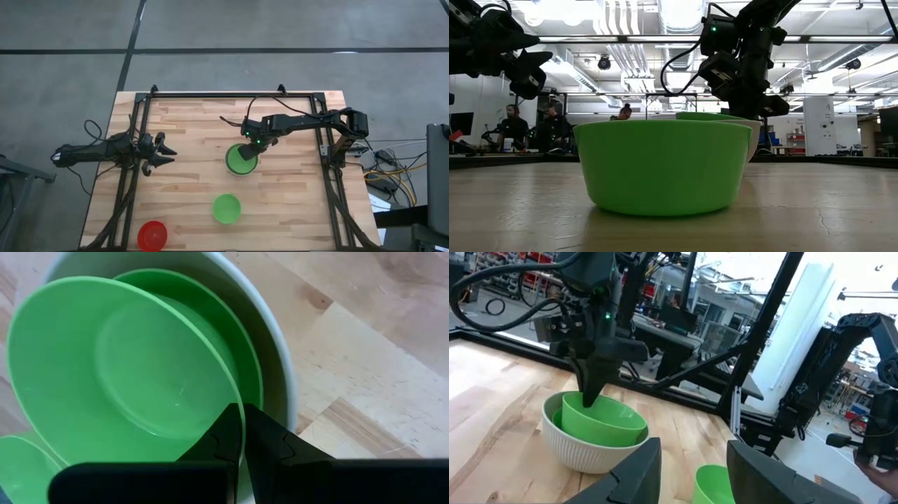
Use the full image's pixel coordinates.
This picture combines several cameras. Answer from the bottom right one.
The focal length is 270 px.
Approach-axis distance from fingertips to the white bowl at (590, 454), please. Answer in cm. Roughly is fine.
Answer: The along-axis distance from the fingertips to the white bowl at (590, 454) works out to 19 cm.
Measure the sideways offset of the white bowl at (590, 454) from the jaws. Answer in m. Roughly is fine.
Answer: With respect to the gripper tips, the lateral displacement of the white bowl at (590, 454) is 0.11 m left.
